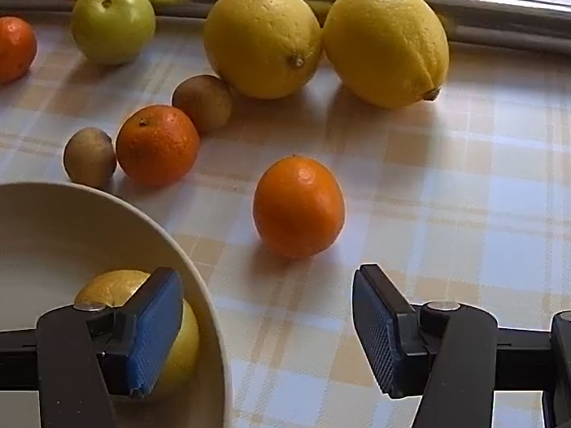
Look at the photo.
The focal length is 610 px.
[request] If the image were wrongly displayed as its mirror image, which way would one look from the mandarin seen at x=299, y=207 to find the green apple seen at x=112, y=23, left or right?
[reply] Right
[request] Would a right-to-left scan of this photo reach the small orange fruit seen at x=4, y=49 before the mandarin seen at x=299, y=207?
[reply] No
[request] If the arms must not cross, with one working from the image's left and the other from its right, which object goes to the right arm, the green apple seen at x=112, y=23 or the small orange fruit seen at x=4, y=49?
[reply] The green apple
